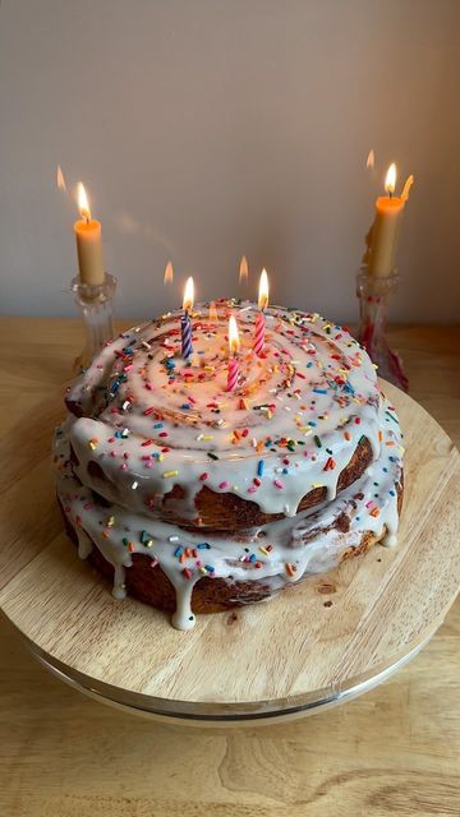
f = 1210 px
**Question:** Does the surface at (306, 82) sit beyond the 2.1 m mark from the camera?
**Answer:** no

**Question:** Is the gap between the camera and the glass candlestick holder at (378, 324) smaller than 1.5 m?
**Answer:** yes

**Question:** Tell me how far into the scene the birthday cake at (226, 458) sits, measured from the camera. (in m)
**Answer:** Estimated at 0.809 m.

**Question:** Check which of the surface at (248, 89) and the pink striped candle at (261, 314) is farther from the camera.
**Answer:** My answer is the surface at (248, 89).

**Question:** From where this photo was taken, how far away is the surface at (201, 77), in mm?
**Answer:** Looks like 1079 mm.

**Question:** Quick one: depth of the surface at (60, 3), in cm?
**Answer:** It's 104.1 cm away.

